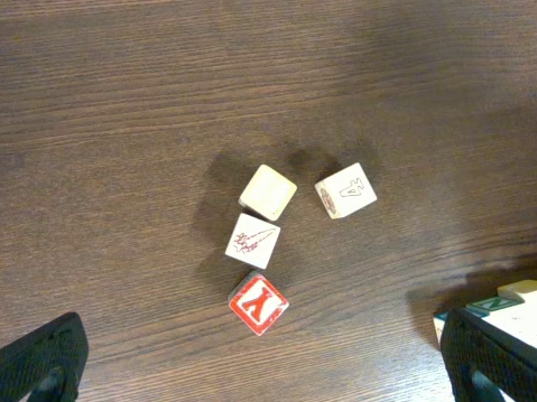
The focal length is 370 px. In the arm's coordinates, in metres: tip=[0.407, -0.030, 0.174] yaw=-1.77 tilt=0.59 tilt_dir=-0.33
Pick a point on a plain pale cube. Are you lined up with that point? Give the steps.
Plain pale cube: pixel (268, 192)
Spot straight below the gripper: (244, 279)
Error right in the picture ≈ 0.015 m
Error up in the picture ≈ 0.060 m
Picture right, in the arm's axes = (cos(yaw), sin(yaw)) = (cos(-1.77), sin(-1.77)) = (-0.198, -0.980)
Picture up, in the arm's axes = (-sin(yaw), cos(yaw)) = (0.980, -0.198)
Move = error right × picture right + error up × picture up = 0.015 × (-0.198, -0.980) + 0.060 × (0.980, -0.198) = (0.056, -0.027) m
New position = tip + move = (0.407, -0.030) + (0.056, -0.027) = (0.463, -0.057) m
Distance to move = √(0.056² + (-0.027)²) = 0.062 m
Lined up (within 0.02 m)? 0.062 ≥ 0.02, so no
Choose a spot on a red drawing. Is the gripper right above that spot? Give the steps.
Red drawing: pixel (251, 240)
Spot straight below the gripper: (244, 279)
Error right in the picture ≈ 0.004 m
Error up in the picture ≈ 0.026 m
Picture right, in the arm's axes = (cos(yaw), sin(yaw)) = (cos(-1.77), sin(-1.77)) = (-0.198, -0.980)
Picture up, in the arm's axes = (-sin(yaw), cos(yaw)) = (0.980, -0.198)
Move = error right × picture right + error up × picture up = 0.004 × (-0.198, -0.980) + 0.026 × (0.980, -0.198) = (0.025, -0.009) m
New position = tip + move = (0.407, -0.030) + (0.025, -0.009) = (0.432, -0.039) m
Distance to move = √(0.025² + (-0.009)²) = 0.027 m
Lined up (within 0.02 m)? 0.027 ≥ 0.02, so no
